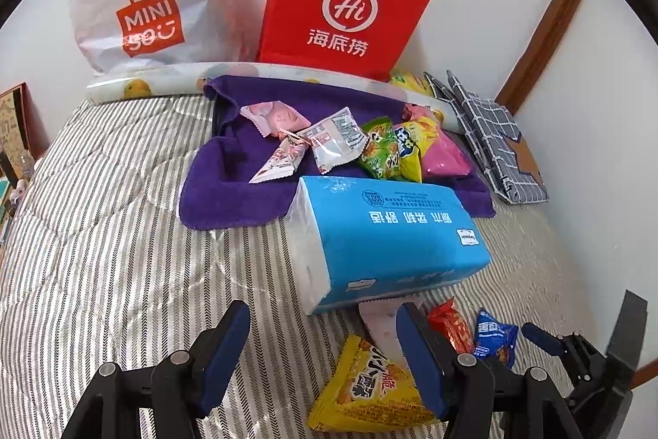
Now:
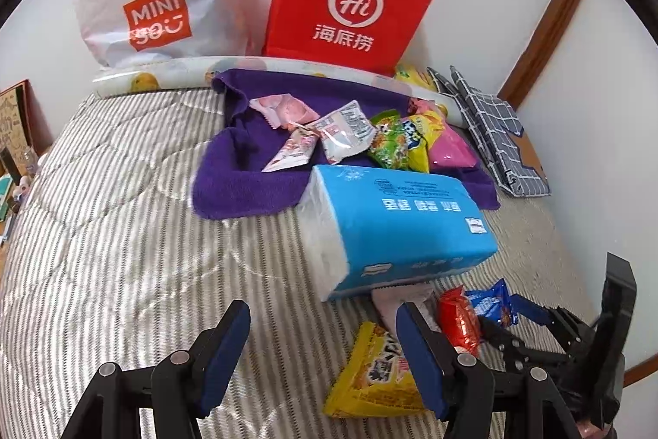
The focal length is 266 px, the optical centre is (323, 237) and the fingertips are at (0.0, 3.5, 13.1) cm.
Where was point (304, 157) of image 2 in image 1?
[290, 168]
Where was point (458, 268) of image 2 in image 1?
[449, 280]
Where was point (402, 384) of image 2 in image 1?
[384, 400]
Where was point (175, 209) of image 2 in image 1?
[164, 219]
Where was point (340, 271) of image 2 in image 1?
[323, 287]
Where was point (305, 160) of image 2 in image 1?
[291, 171]
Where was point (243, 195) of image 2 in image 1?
[231, 206]
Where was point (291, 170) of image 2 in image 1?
[277, 180]
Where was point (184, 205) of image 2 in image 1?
[172, 215]
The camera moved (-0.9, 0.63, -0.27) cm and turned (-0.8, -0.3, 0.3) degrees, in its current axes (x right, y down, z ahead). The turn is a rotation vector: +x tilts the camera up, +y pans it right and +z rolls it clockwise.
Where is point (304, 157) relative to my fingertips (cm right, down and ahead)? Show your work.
Same point in image 1: (290, 168)
Lens distortion: small
Without the rotation = (290, 168) rotated by (0.8, 0.3, -0.3) degrees = (291, 164)
Parallax in x = 291 - 304 = -13 px
Pixels from centre = 291 - 323 = -32 px
Depth = (focal length · move right - pixels from centre · move ahead) / parallax = (266 · (-0.9) - (-32) · (-0.27)) / (-13) = (-239.4 - 8.64) / (-13) = -248.04 / (-13) = 19.1 cm
Right of the camera ≈ -1.4 cm
Down from the camera ≈ -5.9 cm
From the fingertips = (right, down, depth) - fingertips = (-1.4, -5.9, 19.1) - (0.0, 3.5, 13.1) = (-1.4, -9.4, 6.0) cm
Between the fingers? no
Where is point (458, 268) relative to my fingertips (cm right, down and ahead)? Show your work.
Same point in image 1: (449, 280)
Lens distortion: too large to triangulate
Estimated depth ≈ 21.1 cm
Right of the camera ≈ 11.9 cm
Down from the camera ≈ 2.7 cm
From the fingertips = (right, down, depth) - fingertips = (11.9, 2.7, 21.1) - (0.0, 3.5, 13.1) = (11.9, -0.8, 8.0) cm
Between the fingers? no
